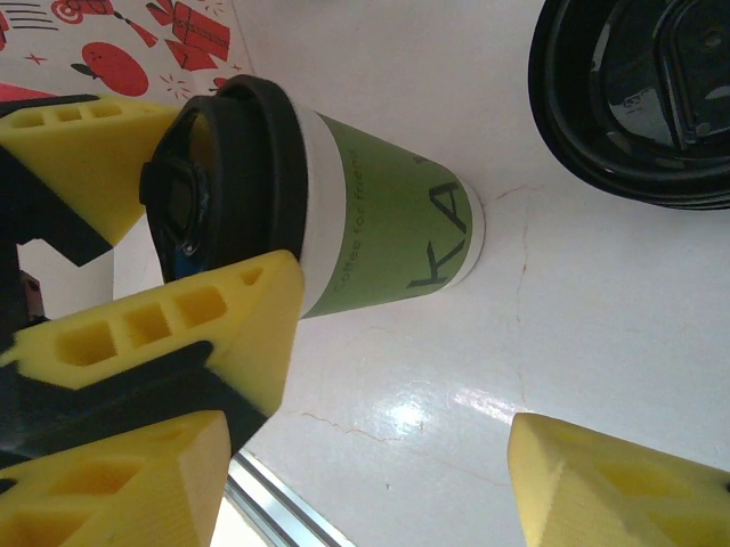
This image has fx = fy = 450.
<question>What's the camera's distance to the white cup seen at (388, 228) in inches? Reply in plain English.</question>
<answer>6.1 inches.</answer>
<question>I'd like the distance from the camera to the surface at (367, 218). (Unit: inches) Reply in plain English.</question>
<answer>Around 5.7 inches.</answer>
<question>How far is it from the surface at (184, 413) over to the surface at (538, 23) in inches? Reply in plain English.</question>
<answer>That's roughly 6.0 inches.</answer>
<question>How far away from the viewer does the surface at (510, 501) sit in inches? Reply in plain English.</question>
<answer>The surface at (510, 501) sits about 8.0 inches away.</answer>
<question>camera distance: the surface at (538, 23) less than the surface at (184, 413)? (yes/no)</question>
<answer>no</answer>
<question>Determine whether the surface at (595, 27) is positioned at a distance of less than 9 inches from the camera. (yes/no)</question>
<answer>yes</answer>
